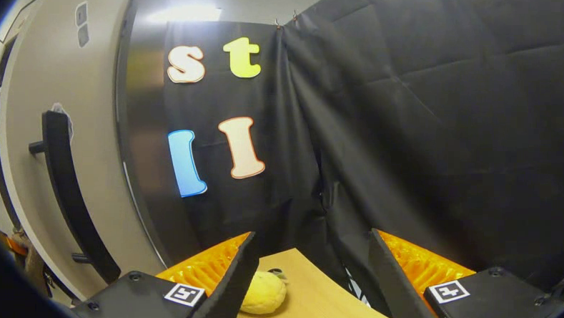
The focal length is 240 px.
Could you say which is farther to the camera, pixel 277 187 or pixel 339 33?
pixel 277 187

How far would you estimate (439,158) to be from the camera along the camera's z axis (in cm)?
52.9

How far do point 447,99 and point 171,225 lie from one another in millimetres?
751

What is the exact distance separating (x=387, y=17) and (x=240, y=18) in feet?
3.254

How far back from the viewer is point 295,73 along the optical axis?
1.092m

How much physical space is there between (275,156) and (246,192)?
0.809 feet

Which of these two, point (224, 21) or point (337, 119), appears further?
point (224, 21)

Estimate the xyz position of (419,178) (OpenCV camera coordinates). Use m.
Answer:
(0.411, 0.077, 0.600)

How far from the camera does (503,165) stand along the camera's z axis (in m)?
0.367

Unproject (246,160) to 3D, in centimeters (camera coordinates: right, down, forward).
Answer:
(-16.0, 1.1, 103.2)

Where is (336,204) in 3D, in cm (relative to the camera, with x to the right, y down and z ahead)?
(23.8, 23.5, 98.8)

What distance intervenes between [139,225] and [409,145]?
27.49 inches

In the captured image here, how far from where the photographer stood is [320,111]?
962 millimetres

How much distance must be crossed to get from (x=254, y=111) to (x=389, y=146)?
66.6 cm

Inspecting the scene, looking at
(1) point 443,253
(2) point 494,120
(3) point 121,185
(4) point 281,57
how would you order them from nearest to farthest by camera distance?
(3) point 121,185, (2) point 494,120, (1) point 443,253, (4) point 281,57

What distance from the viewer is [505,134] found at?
35.3 cm

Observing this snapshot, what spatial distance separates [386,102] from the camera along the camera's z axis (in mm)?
651

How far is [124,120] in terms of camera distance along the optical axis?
0.269 metres

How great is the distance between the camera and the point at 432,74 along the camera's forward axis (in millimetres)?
501

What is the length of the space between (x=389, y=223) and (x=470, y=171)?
34.4 centimetres

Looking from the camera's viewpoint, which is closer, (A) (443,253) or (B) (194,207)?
(A) (443,253)

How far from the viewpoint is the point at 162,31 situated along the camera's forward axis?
0.475 m

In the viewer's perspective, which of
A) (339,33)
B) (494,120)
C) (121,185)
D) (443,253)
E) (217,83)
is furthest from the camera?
(217,83)
